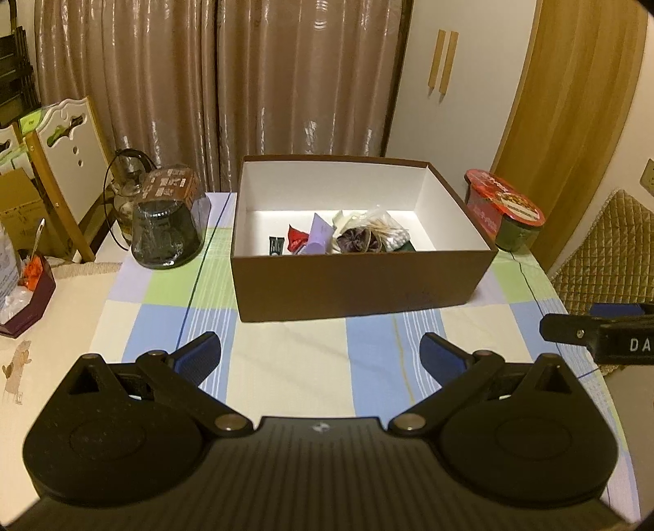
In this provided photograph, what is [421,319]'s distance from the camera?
403 mm

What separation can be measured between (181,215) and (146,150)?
3.764 feet

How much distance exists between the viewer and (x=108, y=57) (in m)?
0.859

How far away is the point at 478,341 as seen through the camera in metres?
0.381

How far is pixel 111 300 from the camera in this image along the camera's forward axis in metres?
0.362

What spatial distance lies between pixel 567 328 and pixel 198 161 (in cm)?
152.5

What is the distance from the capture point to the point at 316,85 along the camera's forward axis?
1173mm

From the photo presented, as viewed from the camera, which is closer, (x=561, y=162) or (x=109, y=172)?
(x=561, y=162)

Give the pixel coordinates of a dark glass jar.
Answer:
[168,229]

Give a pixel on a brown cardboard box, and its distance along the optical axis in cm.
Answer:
(359, 282), 34.6 cm

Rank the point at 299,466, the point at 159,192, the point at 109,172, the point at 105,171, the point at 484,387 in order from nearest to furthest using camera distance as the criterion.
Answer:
the point at 299,466, the point at 484,387, the point at 159,192, the point at 109,172, the point at 105,171

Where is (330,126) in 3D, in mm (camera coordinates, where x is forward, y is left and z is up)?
(1305, -40, 618)

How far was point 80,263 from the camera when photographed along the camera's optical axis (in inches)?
31.04

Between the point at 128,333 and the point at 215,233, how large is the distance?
0.224 m

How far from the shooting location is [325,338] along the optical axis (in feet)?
1.213

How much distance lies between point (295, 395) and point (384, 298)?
162 mm

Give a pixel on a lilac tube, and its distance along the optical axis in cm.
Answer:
(318, 234), 42.2 cm

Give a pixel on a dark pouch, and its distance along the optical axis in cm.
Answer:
[353, 240], 42.5 cm

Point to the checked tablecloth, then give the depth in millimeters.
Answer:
(286, 368), 336 millimeters

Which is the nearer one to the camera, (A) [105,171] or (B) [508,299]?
(B) [508,299]

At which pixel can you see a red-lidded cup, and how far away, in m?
(505, 212), 0.474 m

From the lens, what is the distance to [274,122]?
128.9 centimetres

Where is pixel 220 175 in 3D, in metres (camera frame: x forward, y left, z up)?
(1.407, 0.495, 0.423)
